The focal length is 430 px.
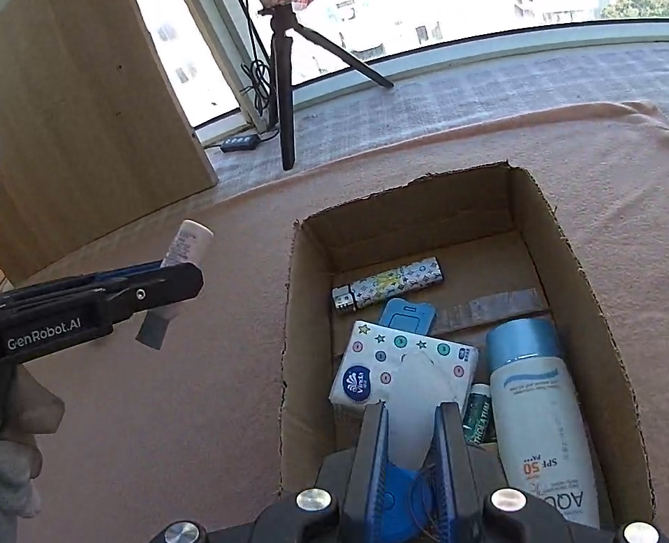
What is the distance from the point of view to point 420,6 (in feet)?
1.72

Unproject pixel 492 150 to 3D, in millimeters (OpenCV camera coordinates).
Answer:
(151, -122, 391)

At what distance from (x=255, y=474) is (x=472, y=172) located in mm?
259

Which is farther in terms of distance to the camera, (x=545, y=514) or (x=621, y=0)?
(x=621, y=0)

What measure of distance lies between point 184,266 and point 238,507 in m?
0.17

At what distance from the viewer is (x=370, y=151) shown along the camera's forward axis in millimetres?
455

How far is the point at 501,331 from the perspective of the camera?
0.778ft

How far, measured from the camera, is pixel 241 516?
10.05 inches

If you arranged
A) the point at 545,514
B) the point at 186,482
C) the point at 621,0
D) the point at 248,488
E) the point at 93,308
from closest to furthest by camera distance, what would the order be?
1. the point at 545,514
2. the point at 93,308
3. the point at 248,488
4. the point at 186,482
5. the point at 621,0

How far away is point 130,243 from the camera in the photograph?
558 mm

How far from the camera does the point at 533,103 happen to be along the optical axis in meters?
0.43

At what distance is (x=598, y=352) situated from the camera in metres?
0.19

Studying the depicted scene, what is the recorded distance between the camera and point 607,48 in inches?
18.47

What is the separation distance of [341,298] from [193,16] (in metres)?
0.46

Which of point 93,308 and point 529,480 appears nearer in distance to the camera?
point 93,308

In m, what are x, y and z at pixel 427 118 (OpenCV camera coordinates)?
(0.103, -0.180, 0.474)

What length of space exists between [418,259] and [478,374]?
0.11m

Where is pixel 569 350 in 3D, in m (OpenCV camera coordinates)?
(0.140, 0.046, 0.227)

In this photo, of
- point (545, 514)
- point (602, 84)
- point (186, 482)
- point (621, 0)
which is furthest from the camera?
point (621, 0)

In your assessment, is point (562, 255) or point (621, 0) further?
point (621, 0)

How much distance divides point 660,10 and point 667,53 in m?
0.11

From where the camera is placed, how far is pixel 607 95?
1.307 feet

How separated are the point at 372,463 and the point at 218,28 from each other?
57.5 centimetres
